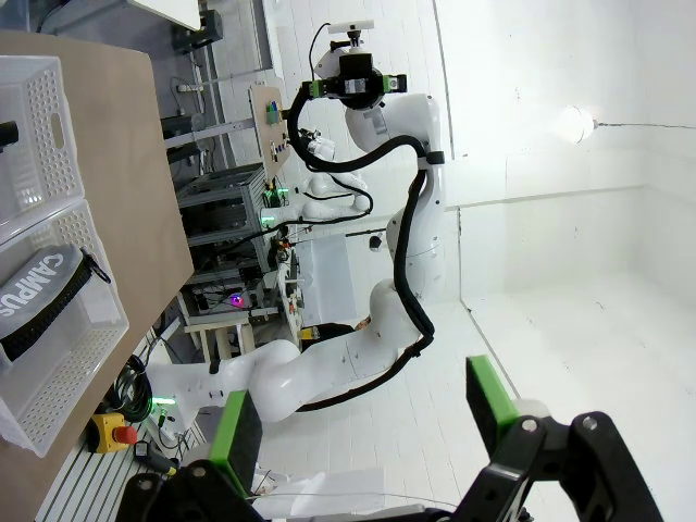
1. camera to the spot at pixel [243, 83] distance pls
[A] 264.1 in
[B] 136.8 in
B
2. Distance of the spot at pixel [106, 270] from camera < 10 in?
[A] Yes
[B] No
B
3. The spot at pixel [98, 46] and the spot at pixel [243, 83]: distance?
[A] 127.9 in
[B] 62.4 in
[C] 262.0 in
A
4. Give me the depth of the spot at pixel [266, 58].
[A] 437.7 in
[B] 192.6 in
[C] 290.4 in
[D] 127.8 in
D
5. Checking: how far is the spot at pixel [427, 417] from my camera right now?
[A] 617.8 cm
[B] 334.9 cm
B
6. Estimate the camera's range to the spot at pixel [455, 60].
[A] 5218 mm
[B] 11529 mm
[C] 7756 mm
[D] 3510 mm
D
